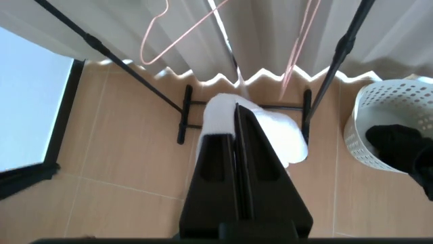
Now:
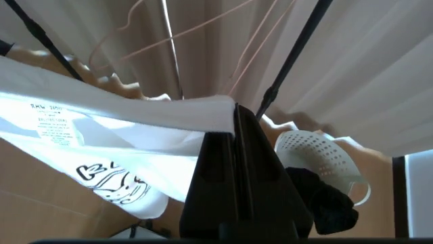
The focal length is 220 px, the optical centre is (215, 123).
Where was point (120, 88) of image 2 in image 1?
[175, 79]
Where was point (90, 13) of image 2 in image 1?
[133, 10]
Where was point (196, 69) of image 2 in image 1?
[246, 38]
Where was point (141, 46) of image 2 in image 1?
[186, 30]
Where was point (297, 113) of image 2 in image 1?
[377, 59]
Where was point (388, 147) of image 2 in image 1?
out of view
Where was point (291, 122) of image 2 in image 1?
[371, 72]
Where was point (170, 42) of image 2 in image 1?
[213, 16]
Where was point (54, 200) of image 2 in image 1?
[145, 188]
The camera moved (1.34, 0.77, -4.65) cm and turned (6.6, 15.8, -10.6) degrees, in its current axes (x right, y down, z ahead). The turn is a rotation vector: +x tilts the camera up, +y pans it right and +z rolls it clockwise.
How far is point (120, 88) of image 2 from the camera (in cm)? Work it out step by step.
Match in image 1: (175, 79)
Lens distortion: small
With the camera's turn undone = (175, 79) rotated by (-6.6, -15.8, 10.6) degrees = (116, 89)
Shift in x = 116 - 120 = -4 px, too small to triangulate
Estimated depth ≈ 149.9 cm
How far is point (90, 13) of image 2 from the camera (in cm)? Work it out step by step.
Match in image 1: (133, 10)
Lens distortion: small
With the camera's turn undone = (133, 10) rotated by (-6.6, -15.8, 10.6) degrees = (85, 8)
Shift in x = 85 - 90 = -5 px, too small to triangulate
Estimated depth ≈ 87.1 cm
